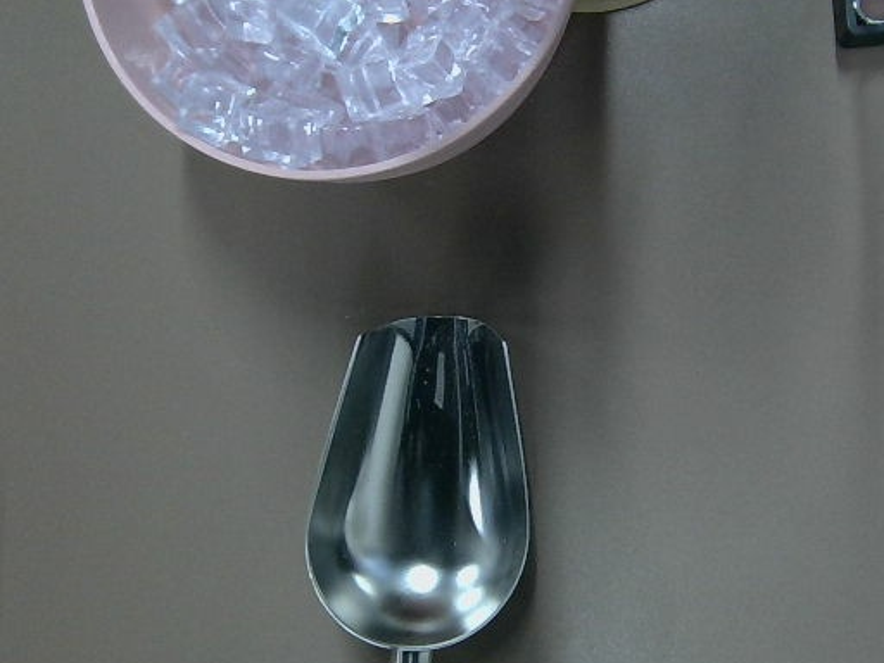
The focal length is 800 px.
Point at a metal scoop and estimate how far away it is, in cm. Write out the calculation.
Position in the image: (420, 517)
Opposite edges: (308, 544), (527, 544)
Span in the image = 527 - 308 = 219 px
Real span ≈ 9.6 cm
Depth = focal length · real span / span in the image = 800 · 9.6 / 219 = 35.1 cm
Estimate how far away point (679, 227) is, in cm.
37.6
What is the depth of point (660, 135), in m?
0.38
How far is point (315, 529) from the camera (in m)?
0.35
